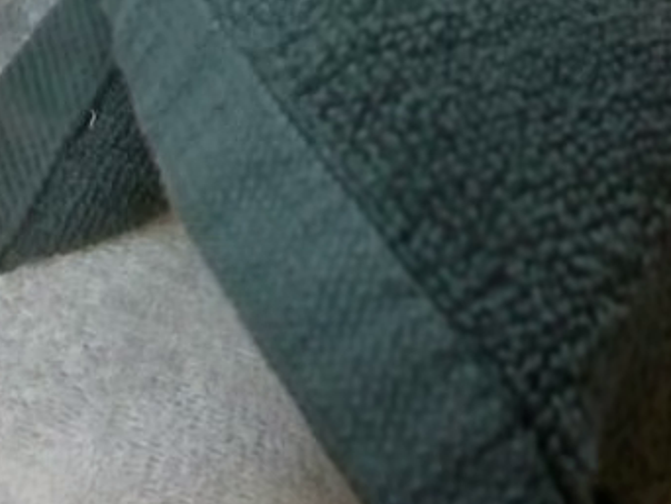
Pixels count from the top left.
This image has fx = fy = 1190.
Depth to pixel (59, 459), please.
Answer:
264 millimeters.
How far from the camera would you say pixel (212, 295) is?
Answer:
259 millimeters.
How far apart are pixel (79, 214) and pixel (120, 250) in real space, point to point?
Answer:
27 millimeters.
Work out how far pixel (79, 214) is from the camera's viewpoint.
Answer:
235 millimeters.
Q: distance between pixel (142, 171) and pixel (40, 324)?
Answer:
45 millimeters.
